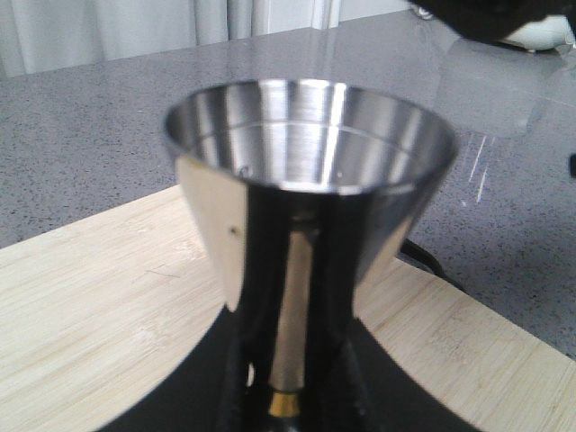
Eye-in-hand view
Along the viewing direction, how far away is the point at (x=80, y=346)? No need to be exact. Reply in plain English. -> Estimated at 21 cm.
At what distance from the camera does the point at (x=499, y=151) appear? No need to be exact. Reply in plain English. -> Its depth is about 46 cm.
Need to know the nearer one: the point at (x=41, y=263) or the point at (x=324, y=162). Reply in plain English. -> The point at (x=324, y=162), I think.
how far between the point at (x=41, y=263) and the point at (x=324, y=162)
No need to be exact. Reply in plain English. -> Straight line: 21 cm.
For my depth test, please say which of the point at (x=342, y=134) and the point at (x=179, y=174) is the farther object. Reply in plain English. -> That's the point at (x=342, y=134).
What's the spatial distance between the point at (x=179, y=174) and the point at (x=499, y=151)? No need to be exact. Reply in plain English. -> Just about 46 cm.
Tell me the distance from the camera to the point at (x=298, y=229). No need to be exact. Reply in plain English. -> The camera is 6 cm from the point at (x=298, y=229).
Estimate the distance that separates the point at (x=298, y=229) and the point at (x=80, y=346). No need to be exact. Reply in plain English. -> ~19 cm
